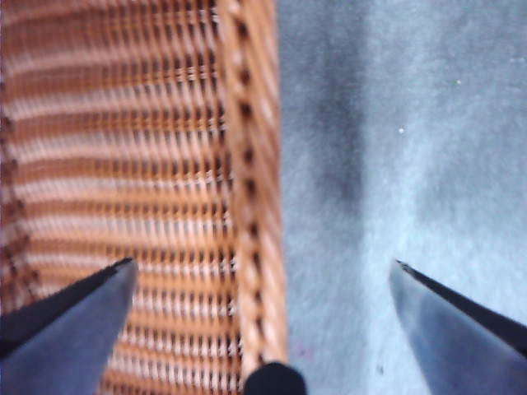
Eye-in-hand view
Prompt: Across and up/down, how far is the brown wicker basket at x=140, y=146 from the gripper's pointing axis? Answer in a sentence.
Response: The alignment correction needed for the brown wicker basket at x=140, y=146 in the gripper frame is 60 millimetres to the left and 32 millimetres up.

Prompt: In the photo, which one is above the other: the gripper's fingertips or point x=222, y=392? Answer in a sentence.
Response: The gripper's fingertips appear above point x=222, y=392 in the photo.

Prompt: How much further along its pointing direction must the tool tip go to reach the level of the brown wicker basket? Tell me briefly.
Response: Still 55 millimetres.

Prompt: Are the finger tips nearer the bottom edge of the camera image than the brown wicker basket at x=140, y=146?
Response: Yes.

